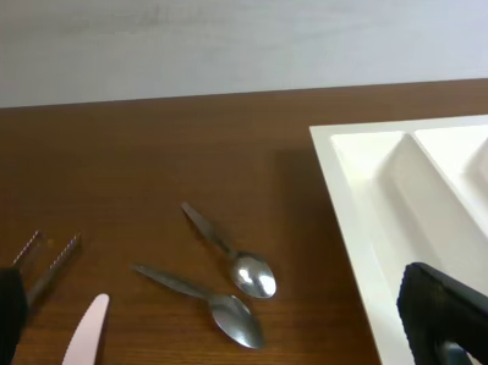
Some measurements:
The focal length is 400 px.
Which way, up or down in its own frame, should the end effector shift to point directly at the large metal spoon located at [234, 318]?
down

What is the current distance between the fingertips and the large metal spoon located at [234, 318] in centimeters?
19.5 centimetres

